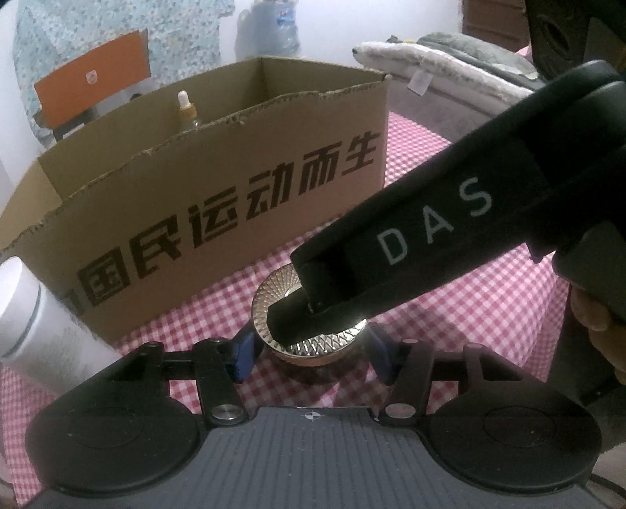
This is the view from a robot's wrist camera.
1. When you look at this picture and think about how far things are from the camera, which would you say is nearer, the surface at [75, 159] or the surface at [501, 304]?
The surface at [501, 304].
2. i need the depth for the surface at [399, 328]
Approximately 16.7 cm.
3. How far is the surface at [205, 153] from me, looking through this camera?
Approximately 13.8 cm.
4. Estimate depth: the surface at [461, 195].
Approximately 3.8 cm.
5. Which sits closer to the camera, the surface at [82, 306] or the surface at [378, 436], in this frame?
The surface at [378, 436].
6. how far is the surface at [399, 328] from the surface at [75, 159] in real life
Approximately 36.0 cm.
